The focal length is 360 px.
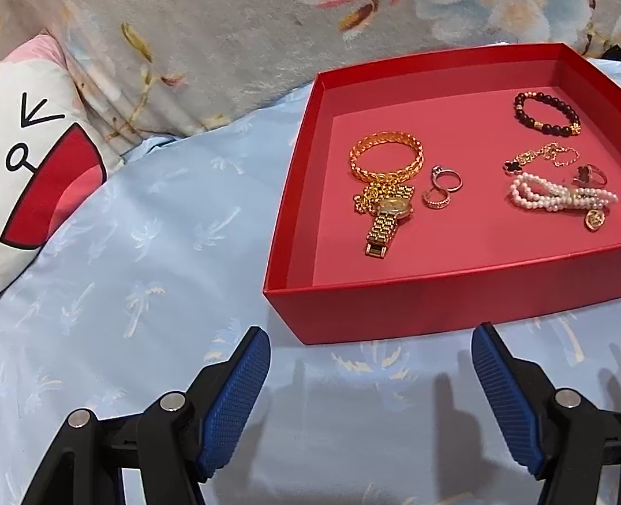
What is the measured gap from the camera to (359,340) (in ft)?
0.546

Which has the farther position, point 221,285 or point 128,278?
point 128,278

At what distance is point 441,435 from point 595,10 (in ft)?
1.594

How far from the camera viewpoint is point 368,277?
0.634 ft

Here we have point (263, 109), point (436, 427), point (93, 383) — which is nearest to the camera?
point (436, 427)

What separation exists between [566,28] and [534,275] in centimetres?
39.7

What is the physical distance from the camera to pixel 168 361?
19.3cm

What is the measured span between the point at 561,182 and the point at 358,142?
0.157 m

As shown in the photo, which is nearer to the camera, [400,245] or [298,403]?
[298,403]

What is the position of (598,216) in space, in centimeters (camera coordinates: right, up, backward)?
(16.8, 2.0, -15.8)

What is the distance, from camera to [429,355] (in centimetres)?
15.1

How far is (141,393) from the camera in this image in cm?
18.0

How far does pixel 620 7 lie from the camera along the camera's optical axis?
0.746 ft

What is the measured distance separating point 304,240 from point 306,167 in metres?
0.054

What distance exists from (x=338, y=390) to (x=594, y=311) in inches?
5.15

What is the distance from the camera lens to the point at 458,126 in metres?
0.259

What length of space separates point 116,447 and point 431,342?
13.6cm

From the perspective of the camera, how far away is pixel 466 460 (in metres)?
0.111

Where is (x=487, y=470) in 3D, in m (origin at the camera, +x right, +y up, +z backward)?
(0.064, -0.085, -0.105)

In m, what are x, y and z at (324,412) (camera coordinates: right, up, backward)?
(0.004, -0.071, -0.147)

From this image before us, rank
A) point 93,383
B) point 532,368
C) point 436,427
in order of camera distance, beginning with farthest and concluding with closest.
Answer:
1. point 93,383
2. point 436,427
3. point 532,368

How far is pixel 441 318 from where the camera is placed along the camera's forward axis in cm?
14.5
